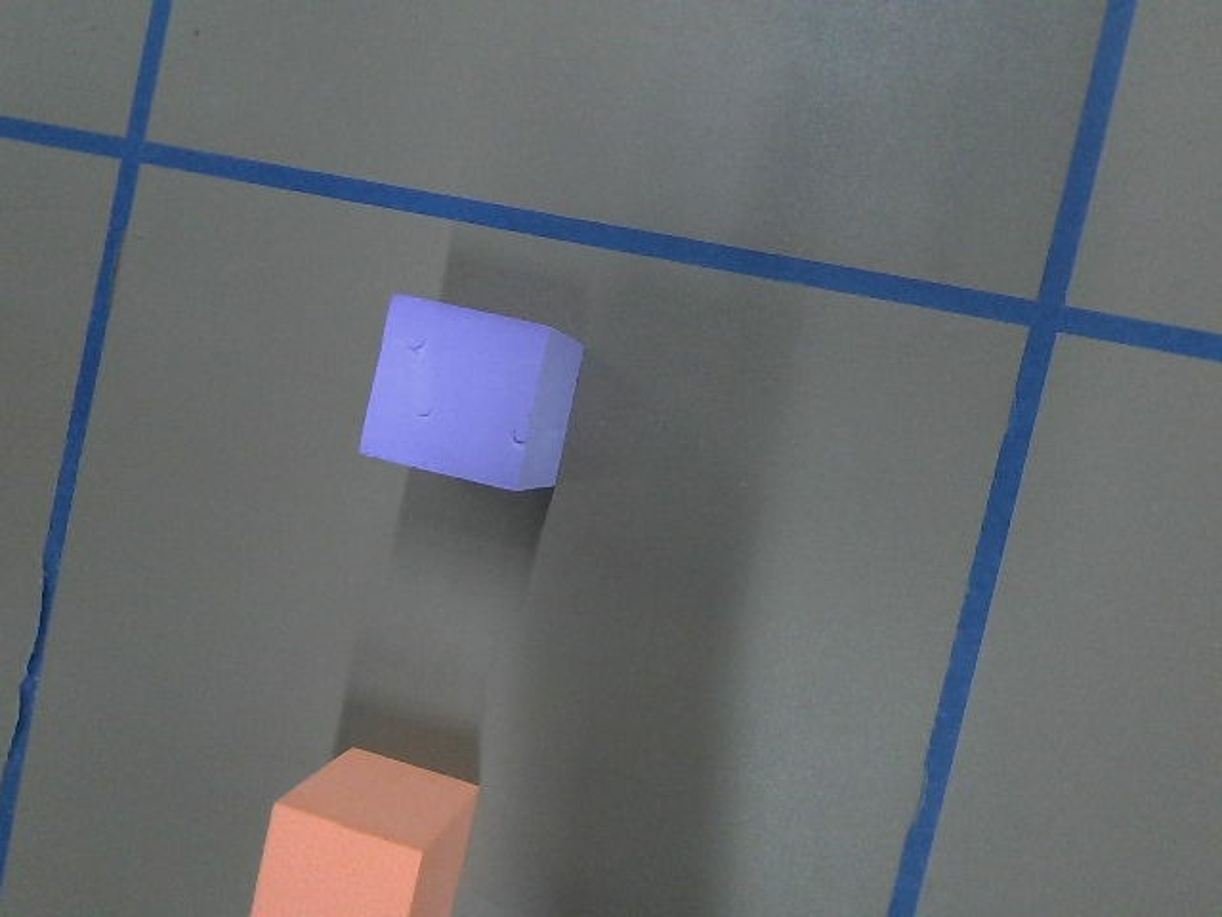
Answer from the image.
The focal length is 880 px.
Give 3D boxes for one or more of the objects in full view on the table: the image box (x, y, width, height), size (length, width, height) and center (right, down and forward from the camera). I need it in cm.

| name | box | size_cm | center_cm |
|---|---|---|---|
| purple cube | [361, 294, 221, 197] | [6.4, 6.0, 6.3] | [-4.9, -2.4, 34.6] |

